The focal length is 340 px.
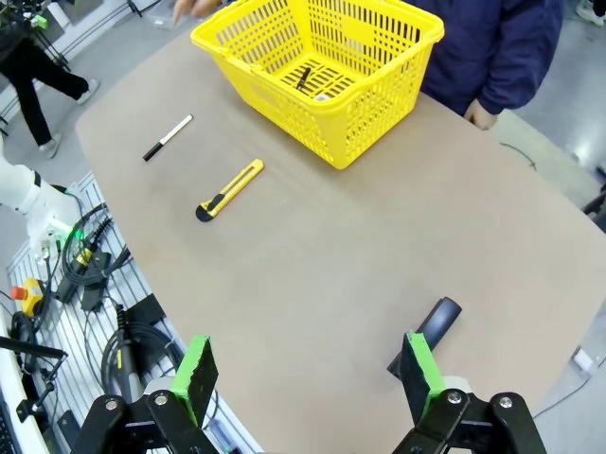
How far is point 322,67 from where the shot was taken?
0.656m

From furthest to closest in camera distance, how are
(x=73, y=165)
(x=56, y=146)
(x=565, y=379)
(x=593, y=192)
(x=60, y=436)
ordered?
(x=56, y=146) > (x=73, y=165) > (x=593, y=192) > (x=565, y=379) > (x=60, y=436)

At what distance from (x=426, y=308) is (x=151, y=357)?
534mm

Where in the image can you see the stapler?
[426, 333]

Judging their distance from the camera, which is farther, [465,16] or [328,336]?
[465,16]

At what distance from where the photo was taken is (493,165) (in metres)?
0.499

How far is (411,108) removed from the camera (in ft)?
1.756

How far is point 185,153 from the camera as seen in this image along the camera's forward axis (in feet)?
2.100

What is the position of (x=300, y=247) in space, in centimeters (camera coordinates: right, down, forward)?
(-0.5, 1.7, 51.2)

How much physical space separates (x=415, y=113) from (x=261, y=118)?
287mm

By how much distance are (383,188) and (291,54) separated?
36.9cm

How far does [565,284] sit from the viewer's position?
1.320ft

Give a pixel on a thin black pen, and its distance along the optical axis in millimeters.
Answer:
[303, 78], 644 millimeters

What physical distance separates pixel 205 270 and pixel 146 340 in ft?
0.858

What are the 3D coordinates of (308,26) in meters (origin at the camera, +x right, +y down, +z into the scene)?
(0.009, -0.428, 0.619)

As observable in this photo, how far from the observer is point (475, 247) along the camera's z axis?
0.456m

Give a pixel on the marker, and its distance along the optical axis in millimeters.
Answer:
[168, 137], 662 millimeters

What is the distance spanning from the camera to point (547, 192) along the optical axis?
1.510ft

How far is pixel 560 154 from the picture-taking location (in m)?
1.431

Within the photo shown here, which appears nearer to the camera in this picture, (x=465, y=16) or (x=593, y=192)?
(x=465, y=16)

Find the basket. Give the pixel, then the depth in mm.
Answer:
(322, 71), 652 mm
